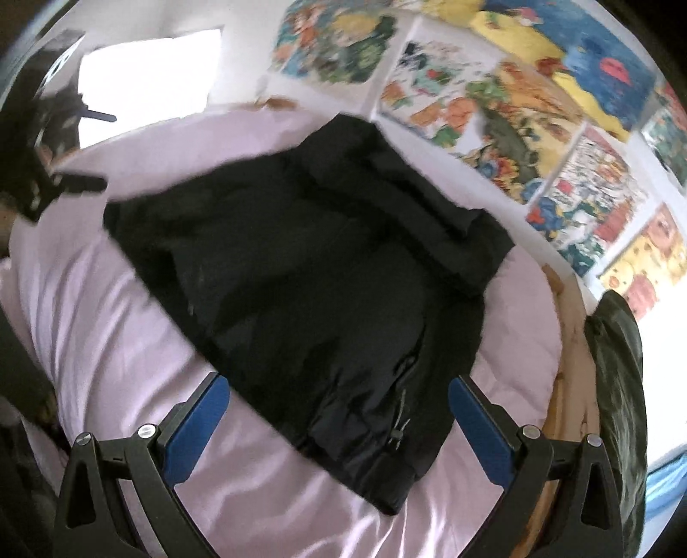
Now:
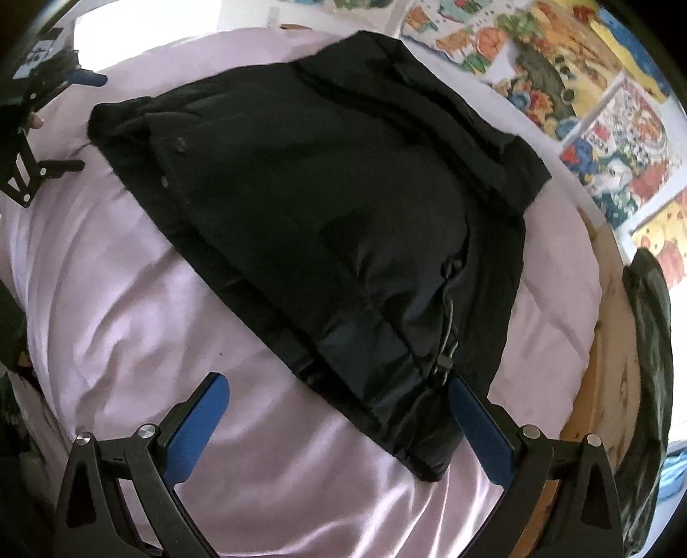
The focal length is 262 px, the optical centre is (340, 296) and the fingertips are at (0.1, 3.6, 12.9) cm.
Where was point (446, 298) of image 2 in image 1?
[399, 389]
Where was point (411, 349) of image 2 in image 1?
[371, 428]
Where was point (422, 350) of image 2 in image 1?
[378, 429]
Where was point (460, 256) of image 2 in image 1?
[414, 352]
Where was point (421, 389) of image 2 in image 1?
[379, 454]
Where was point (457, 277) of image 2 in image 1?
[410, 370]
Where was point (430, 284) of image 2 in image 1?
[385, 383]
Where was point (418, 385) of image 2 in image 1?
[377, 451]
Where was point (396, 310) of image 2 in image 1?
[359, 405]
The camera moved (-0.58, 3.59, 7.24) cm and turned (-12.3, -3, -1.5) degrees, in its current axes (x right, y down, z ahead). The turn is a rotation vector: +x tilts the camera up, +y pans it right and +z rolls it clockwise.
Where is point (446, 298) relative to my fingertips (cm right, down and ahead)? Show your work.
Match in image 1: (399, 389)
Lens distortion: small
Without the rotation = (399, 389) rotated by (12.3, 3, 1.5) degrees = (409, 332)
Parallax in x = 409 − 446 = -37 px
Pixels from centre = 409 − 340 = 69 px
Depth = (focal length × move right − pixels from centre × move ahead) / parallax = (262 × (-0.58) − 69 × 7.24) / (-37) = (-151.96 − 499.56) / (-37) = -651.52 / (-37) = 17.6 cm
Right of the camera ≈ 7.6 cm
Down from the camera ≈ 0.1 cm
From the fingertips = (right, down, depth) − fingertips = (7.6, 0.1, 17.6) − (0.1, 3.6, 12.9) = (7.5, -3.5, 4.7) cm
If I closed now, would that point be between the fingertips? no
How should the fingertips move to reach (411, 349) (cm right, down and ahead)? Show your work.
Match in image 1: (371, 428)
Lens distortion: small
Without the rotation = (371, 428) rotated by (12.3, 3, 1.5) degrees = (380, 365)
Parallax in x = 380 − 411 = -31 px
Pixels from centre = 380 − 340 = 40 px
Depth = (focal length × move right − pixels from centre × move ahead) / parallax = (262 × (-0.58) − 40 × 7.24) / (-31) = (-151.96 − 289.6) / (-31) = -441.56 / (-31) = 14.2 cm
Right of the camera ≈ 4.1 cm
Down from the camera ≈ 3.0 cm
From the fingertips = (right, down, depth) − fingertips = (4.1, 3.0, 14.2) − (0.1, 3.6, 12.9) = (4.0, -0.6, 1.3) cm
If I closed now, would that point be between the fingertips? maybe
